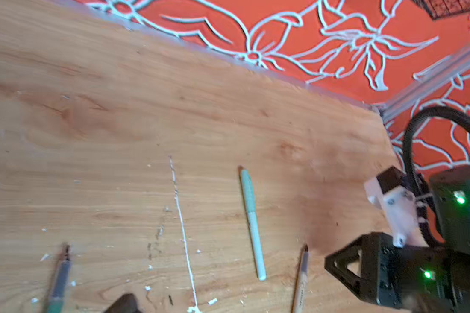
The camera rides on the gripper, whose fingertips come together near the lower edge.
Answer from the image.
**What is the fingertip distance to the light green pen @ (61,275)? [cm] Answer in JSON.**
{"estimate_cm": 24.8}

**What is the fingertip distance to the stiff tan pen @ (304,266)? [cm] Answer in JSON.**
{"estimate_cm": 33.2}

